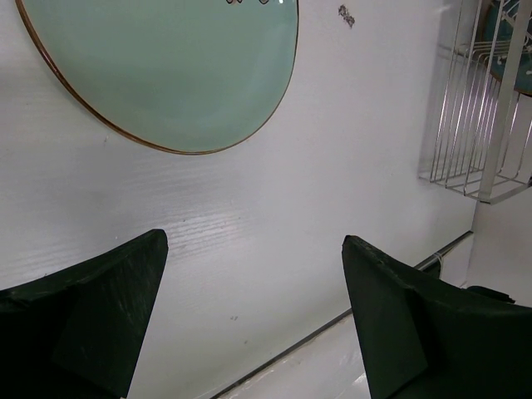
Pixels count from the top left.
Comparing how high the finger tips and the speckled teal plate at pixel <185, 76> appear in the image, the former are lower.
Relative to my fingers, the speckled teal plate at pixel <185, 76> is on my left.
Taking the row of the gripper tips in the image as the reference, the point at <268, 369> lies below it.
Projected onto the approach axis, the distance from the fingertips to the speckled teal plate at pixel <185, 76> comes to 14.2 cm.
